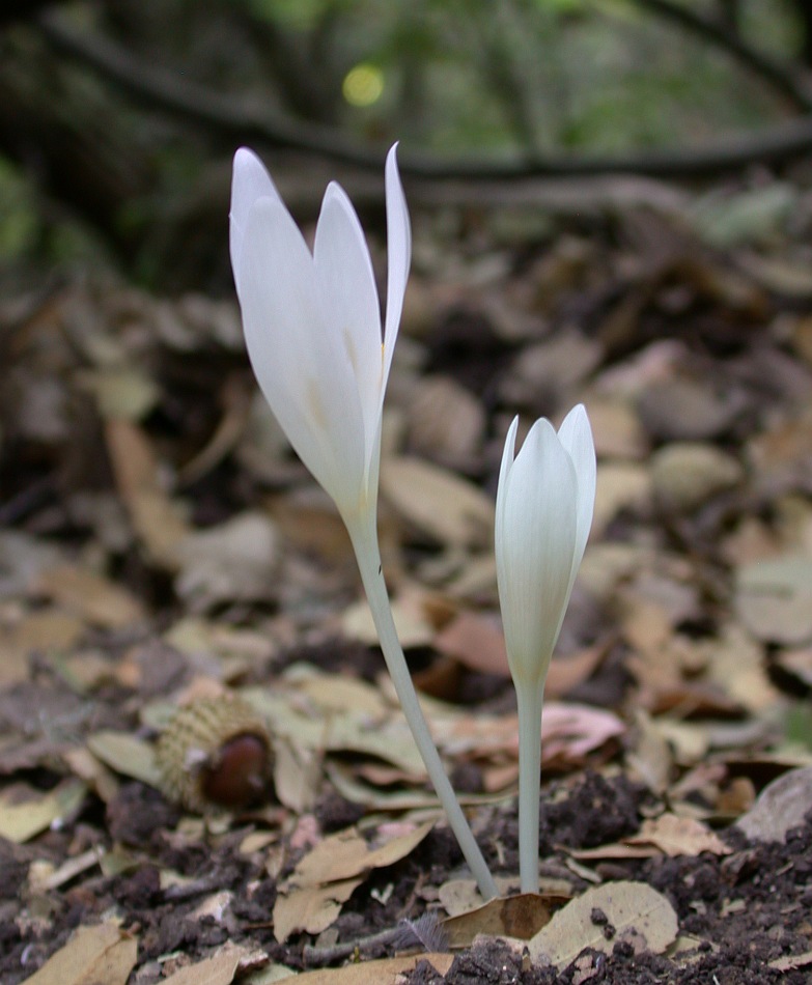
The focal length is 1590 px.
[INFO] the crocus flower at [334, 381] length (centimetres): 10.5
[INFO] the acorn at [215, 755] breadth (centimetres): 2.1
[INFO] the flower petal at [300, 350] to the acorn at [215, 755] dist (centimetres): 8.9
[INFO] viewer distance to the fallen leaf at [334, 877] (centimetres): 24.7
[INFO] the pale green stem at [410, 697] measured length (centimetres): 5.7
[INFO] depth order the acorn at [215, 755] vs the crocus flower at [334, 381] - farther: acorn
